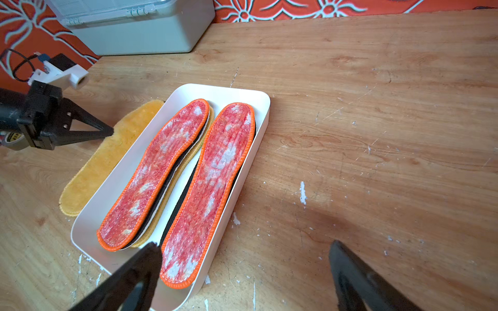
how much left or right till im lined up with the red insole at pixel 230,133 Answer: The side-to-side move that centers the gripper on the red insole at pixel 230,133 is 0.021 meters to the left.
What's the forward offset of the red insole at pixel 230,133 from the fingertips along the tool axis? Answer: Looking down the gripper's axis, the fingertips are behind the red insole at pixel 230,133 by 0.178 meters.
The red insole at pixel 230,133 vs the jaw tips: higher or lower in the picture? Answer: The red insole at pixel 230,133 is higher in the picture.
